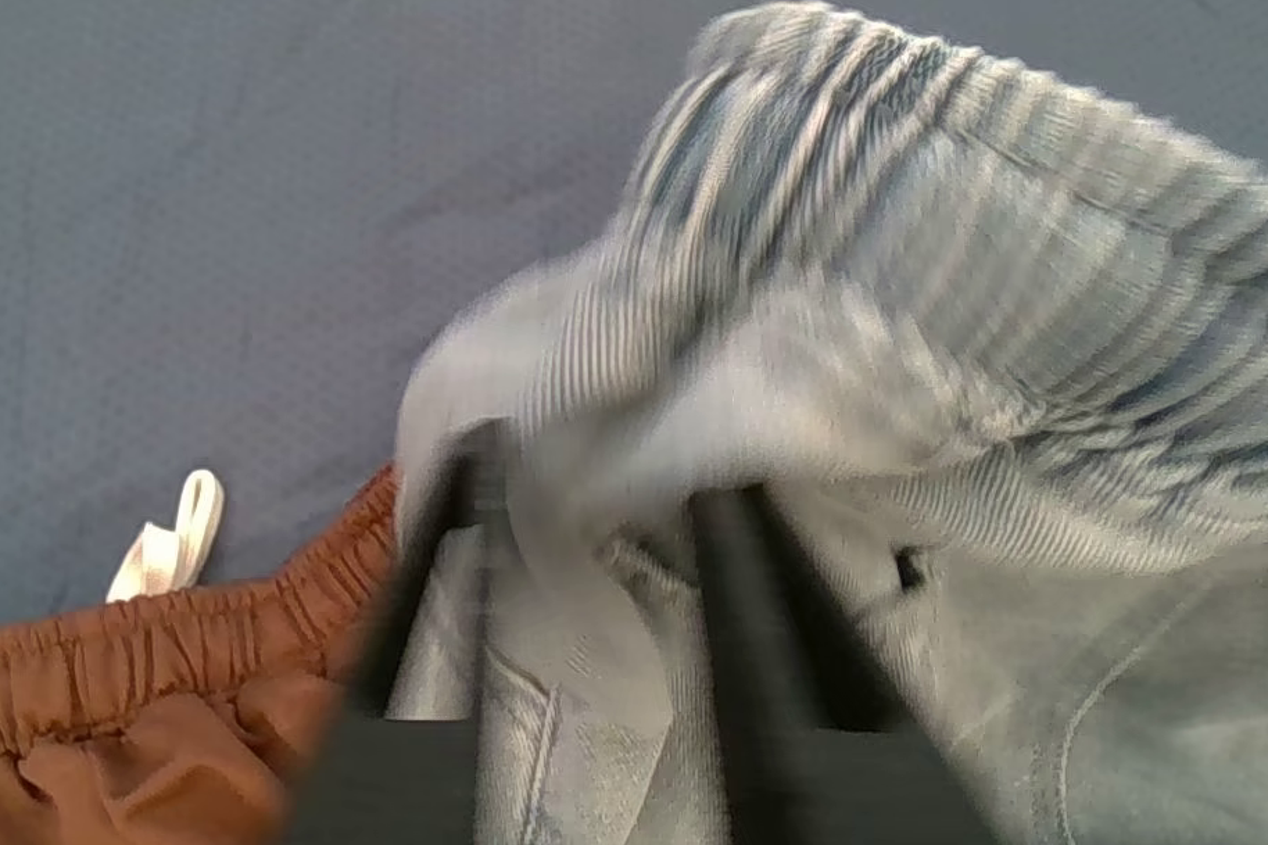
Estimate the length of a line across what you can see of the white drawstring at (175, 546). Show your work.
Real span ≈ 2.6 cm
Edge pixels: (142, 526), (204, 563)
Apparent span = √((204 - 142)² + (563 - 526)²) = 72 px
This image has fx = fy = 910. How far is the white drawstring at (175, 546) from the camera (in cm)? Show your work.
Distance = focal length · real span / apparent span = 910 · 2.6 / 72 = 32.9 cm
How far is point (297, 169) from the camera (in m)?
0.452
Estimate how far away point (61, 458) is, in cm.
36.9
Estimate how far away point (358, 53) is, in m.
0.496
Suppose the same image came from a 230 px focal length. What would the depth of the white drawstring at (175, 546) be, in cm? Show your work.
Distance = focal length · real span / apparent span = 230 · 2.6 / 72 = 8.3 cm
